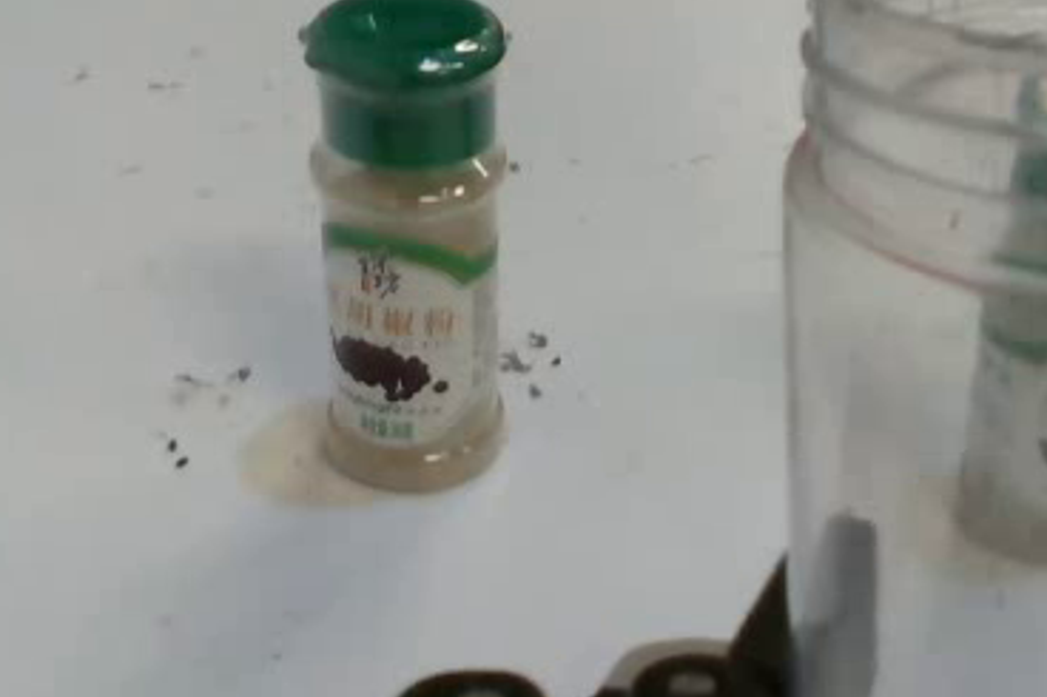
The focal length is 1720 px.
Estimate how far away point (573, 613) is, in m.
0.342
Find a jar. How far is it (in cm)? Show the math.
Location: (405, 61)
Edges: (325, 238), (496, 238)
Apparent size = 496 − 325 = 171 px
Actual size ≈ 3.3 cm
Depth = focal length × actual size ÷ apparent size = 1720 × 3.3 ÷ 171 = 33.2 cm
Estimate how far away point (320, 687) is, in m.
0.323
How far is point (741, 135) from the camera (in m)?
0.506
